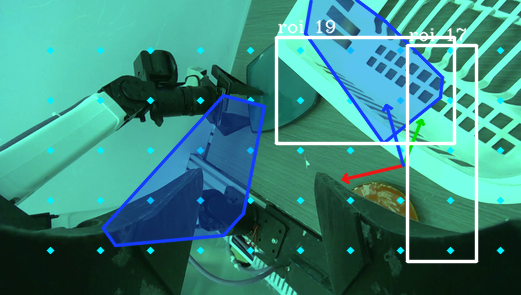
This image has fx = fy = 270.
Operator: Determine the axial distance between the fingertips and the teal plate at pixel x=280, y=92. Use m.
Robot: 0.340 m or so.
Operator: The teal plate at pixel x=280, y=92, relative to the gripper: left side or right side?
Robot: Right, judging by the image.
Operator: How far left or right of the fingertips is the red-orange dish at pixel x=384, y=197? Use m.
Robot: 0.165 m right, roughly.
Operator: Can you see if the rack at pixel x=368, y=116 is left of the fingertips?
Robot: no
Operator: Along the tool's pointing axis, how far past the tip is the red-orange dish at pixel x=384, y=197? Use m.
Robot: I'd say 0.092 m.
